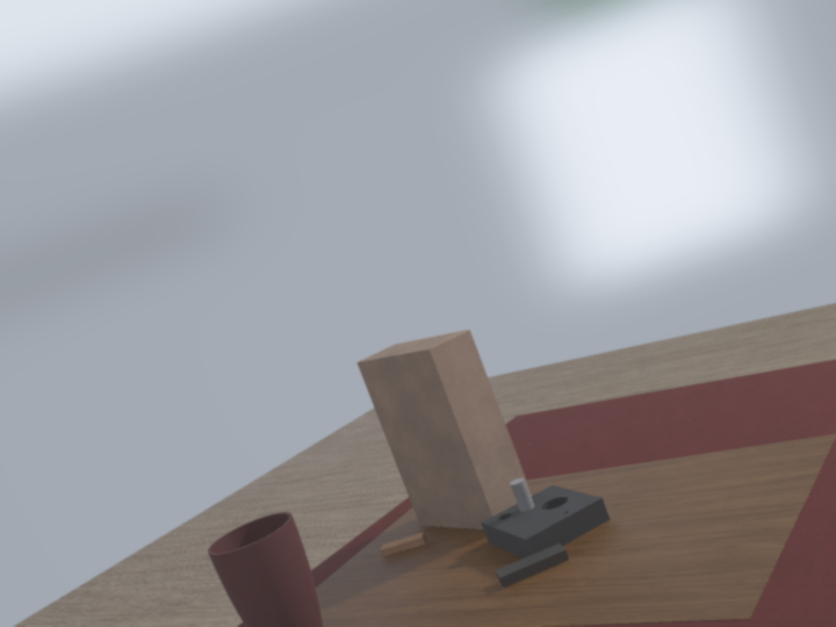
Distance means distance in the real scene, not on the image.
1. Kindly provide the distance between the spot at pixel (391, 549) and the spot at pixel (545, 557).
24.5 centimetres.
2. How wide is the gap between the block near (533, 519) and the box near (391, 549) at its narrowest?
9.6 centimetres.
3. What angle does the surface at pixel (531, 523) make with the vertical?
90°.
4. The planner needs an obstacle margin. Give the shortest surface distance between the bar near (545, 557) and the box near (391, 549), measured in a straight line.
18.4 centimetres.
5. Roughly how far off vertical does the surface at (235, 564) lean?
1°.
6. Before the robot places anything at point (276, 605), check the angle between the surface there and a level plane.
83°.
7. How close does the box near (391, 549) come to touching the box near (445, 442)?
2.8 centimetres.
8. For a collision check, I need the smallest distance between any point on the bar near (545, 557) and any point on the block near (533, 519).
0.8 centimetres.
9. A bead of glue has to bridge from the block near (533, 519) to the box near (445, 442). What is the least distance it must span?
1.7 centimetres.
